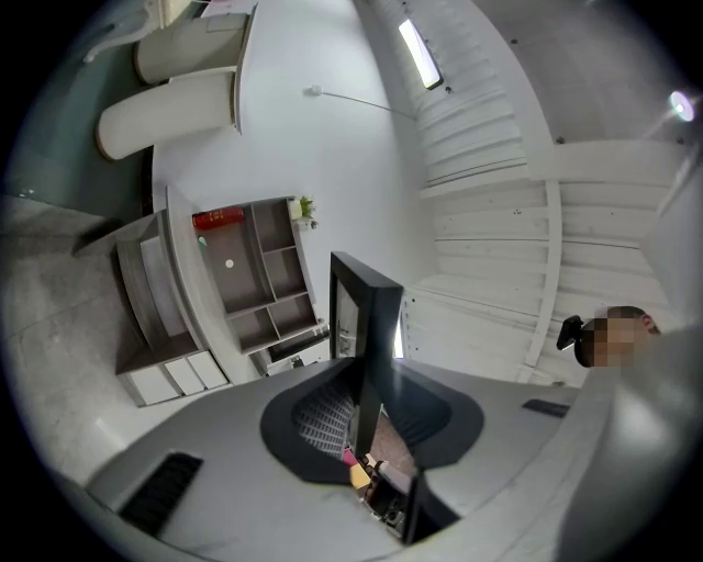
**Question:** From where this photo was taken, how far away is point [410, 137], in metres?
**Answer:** Roughly 1.499m.

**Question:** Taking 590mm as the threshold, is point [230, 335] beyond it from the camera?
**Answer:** Yes.

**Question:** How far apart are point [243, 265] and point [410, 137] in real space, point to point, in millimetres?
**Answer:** roughly 2108mm

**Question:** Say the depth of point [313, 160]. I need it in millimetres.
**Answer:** 1036mm or so.

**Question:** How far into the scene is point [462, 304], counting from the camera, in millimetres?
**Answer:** I'd say 1848mm.

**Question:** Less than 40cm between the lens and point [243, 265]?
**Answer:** No.

